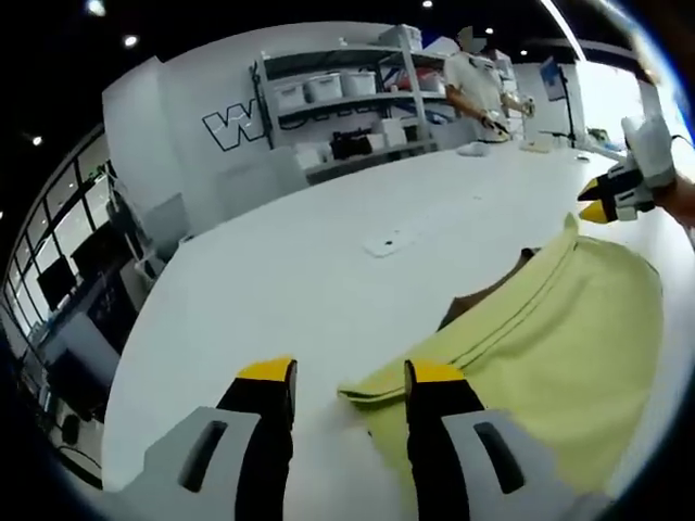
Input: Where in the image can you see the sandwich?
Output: not found
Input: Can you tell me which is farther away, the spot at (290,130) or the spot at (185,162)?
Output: the spot at (290,130)
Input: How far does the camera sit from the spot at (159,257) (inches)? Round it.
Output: around 59 inches
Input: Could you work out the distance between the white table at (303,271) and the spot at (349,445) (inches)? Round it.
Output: around 9 inches
